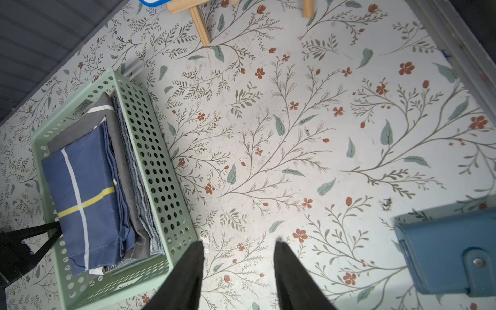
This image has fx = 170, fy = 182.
Prompt: how far is the pale mint-green perforated plastic basket at pixel 85,292 in front of gripper along the direction its pointing
Options: 0.235 m | 0.057 m | 0.116 m | 0.028 m
Response: 0.116 m

Prompt: Estimate how far the pale mint-green perforated plastic basket at pixel 85,292 sits to the left or right of the gripper tips.
Options: right 0.293 m | left 0.293 m
Response: left 0.293 m

Prompt: Tell me how much farther the gripper must advance to line up with the grey cloth at pixel 140,194.
Options: 0.165 m | 0.243 m
Response: 0.165 m

Prompt: How far is the grey cloth at pixel 140,194 displaced sideways from the gripper fingers?
Options: left 0.169 m | right 0.169 m
Response: left 0.169 m

Prompt: For the gripper to line up with the pale mint-green perforated plastic basket at pixel 85,292, what vertical move in the end effector's frame is needed?
Options: down 0.276 m | up 0.276 m
Response: down 0.276 m

